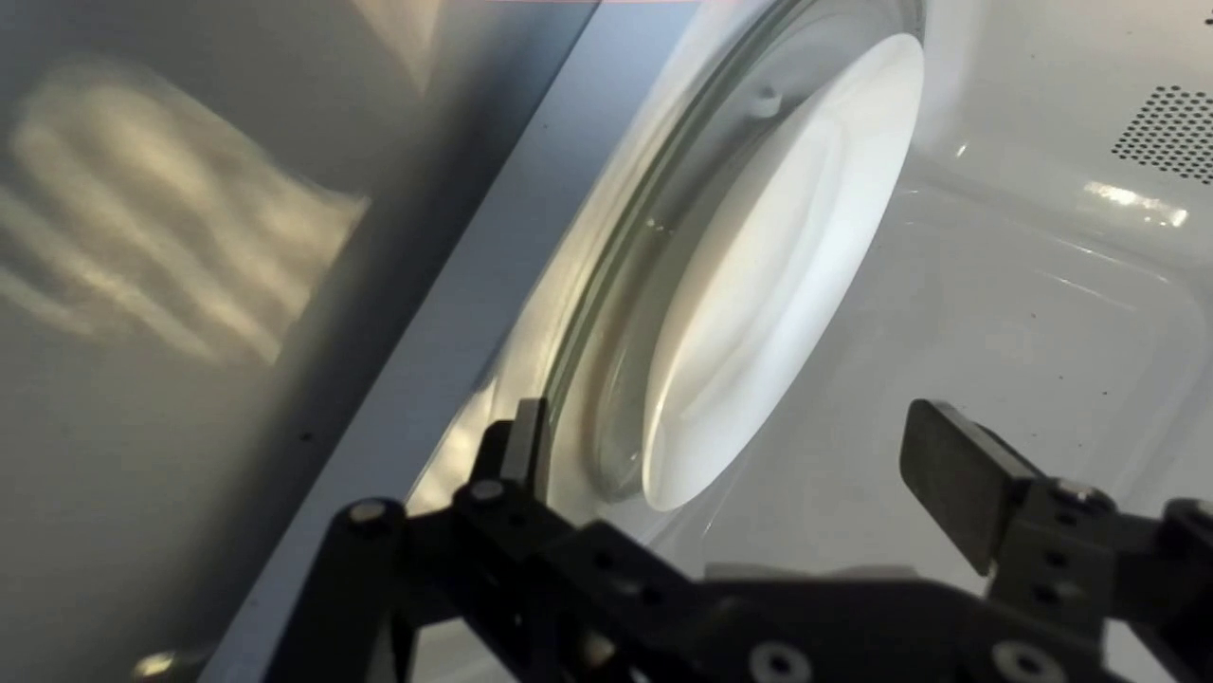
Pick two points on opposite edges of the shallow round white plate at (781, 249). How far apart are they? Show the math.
Real span ≈ 16.6 cm
Edge pixels: (648, 502), (894, 36)
Span in the image = √((894 - 648)² + (502 - 36)²) = 527 px
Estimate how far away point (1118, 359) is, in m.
0.331
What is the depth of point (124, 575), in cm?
15.3
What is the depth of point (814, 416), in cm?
39.4
